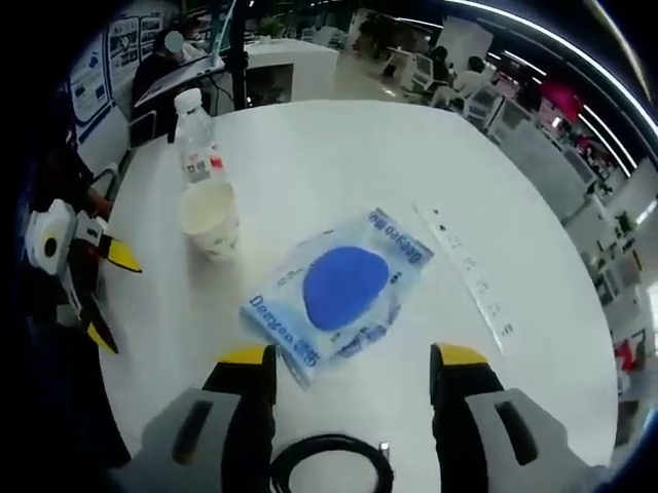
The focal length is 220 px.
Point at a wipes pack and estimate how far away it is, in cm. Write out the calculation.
Location: (332, 298)
Endpoints: (305, 241), (381, 336)
Apparent span = √((381 − 305)² + (336 − 241)²) = 122 px
Physical span ≈ 13.6 cm
Distance = focal length × physical span ÷ apparent span = 220 × 13.6 ÷ 122 = 24.5 cm
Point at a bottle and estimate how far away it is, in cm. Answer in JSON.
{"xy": [199, 154], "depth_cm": 18.3}
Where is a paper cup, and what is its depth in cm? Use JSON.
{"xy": [207, 205], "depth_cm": 18.1}
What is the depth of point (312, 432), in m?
0.162
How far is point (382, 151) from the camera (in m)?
0.418
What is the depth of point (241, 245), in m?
0.254
